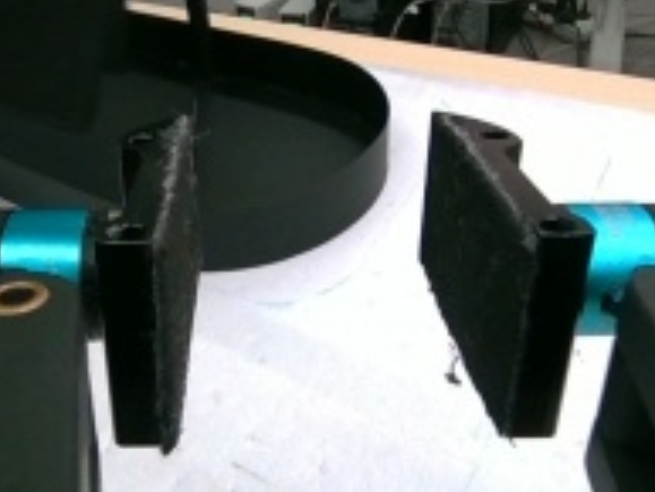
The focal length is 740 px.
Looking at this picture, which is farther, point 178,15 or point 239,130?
point 178,15

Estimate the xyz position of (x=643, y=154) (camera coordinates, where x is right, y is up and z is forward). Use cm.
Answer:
(14.3, 4.2, 35.1)

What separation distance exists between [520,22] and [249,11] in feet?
2.298

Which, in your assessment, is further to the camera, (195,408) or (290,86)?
(290,86)

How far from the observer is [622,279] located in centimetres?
8.7

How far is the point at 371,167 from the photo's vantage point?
1.035ft

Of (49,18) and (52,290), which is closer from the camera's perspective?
(52,290)

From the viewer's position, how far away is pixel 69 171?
369mm

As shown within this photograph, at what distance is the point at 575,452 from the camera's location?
230 millimetres

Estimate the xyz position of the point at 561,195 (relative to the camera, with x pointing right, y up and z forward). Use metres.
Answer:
(0.100, 0.022, 0.330)

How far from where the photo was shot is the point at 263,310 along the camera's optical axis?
0.283 meters

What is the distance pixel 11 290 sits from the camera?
0.241 feet

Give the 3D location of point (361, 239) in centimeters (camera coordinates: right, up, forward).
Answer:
(1.3, 0.3, 31.3)

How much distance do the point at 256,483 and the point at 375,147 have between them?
0.148 metres

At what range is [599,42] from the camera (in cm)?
172.3

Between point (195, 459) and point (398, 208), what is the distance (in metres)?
0.147

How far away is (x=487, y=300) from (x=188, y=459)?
16.3 centimetres

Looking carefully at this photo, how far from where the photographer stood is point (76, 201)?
12.02 inches

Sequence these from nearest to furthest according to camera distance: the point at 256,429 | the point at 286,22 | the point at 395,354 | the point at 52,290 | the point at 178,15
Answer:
the point at 52,290 < the point at 256,429 < the point at 395,354 < the point at 178,15 < the point at 286,22

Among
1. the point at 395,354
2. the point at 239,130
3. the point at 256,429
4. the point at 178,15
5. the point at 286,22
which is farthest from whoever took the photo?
the point at 286,22

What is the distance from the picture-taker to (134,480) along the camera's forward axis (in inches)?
8.92

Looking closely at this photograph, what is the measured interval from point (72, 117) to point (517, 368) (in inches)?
8.54

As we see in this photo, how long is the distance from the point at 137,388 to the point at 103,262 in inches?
0.63
